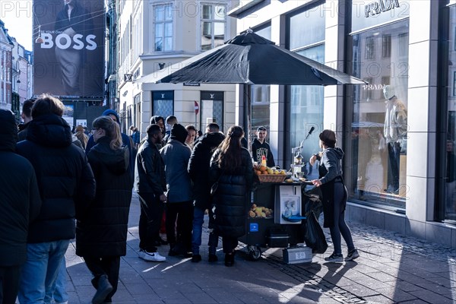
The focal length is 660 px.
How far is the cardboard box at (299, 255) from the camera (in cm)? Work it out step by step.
Edge pixels: (282, 257), (312, 253)
Real span ≈ 39.6 cm
Span in pixels = √((312 - 282)² + (257 - 253)²) = 30 px
Depth = focal length × real span / span in pixels = 660 × 39.6 / 30 = 871.2 cm
